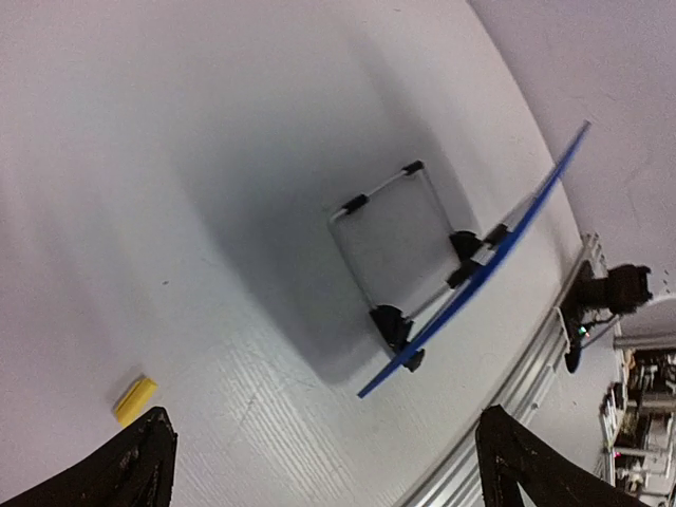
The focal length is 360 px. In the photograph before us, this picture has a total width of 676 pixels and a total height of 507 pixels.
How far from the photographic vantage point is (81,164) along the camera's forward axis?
0.767ft

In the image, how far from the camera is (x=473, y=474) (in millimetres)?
375

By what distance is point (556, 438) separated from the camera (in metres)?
0.51

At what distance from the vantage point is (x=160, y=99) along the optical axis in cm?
27.4

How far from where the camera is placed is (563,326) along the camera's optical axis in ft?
1.78

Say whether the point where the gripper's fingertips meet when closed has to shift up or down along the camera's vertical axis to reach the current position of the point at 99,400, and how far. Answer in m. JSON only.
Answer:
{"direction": "down", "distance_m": 0.061}

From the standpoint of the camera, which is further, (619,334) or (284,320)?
(619,334)

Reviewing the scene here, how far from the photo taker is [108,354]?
0.730ft

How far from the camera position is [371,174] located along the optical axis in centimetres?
37.9

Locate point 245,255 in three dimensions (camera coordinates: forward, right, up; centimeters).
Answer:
(29.3, -6.9, -0.6)

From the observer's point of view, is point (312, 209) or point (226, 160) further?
point (312, 209)

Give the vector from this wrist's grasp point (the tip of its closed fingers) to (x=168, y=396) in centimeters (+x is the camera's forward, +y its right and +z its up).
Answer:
(14.6, -12.2, -6.2)

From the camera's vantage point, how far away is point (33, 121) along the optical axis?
213mm

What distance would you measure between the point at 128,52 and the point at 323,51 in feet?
0.72

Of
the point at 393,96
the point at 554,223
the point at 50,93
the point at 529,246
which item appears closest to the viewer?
the point at 50,93

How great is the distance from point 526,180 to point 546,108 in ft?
0.77

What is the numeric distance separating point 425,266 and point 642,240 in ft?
2.04

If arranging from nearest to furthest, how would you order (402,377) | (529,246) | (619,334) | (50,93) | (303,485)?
(50,93) → (303,485) → (402,377) → (529,246) → (619,334)

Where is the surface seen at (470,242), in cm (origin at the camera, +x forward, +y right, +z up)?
(41.9, 17.4, 0.6)

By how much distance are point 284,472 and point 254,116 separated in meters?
0.33

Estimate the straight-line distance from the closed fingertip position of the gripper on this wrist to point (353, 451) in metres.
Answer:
0.26

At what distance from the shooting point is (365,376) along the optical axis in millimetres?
331

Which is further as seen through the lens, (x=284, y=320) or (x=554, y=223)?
(x=554, y=223)

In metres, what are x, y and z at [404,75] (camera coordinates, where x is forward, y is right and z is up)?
(0.445, 0.102, 0.234)

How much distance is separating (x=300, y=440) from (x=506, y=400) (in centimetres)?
31.0

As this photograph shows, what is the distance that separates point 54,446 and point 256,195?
0.27 metres

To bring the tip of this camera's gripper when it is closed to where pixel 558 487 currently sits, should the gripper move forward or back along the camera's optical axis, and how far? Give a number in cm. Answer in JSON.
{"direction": "back", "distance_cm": 4.2}
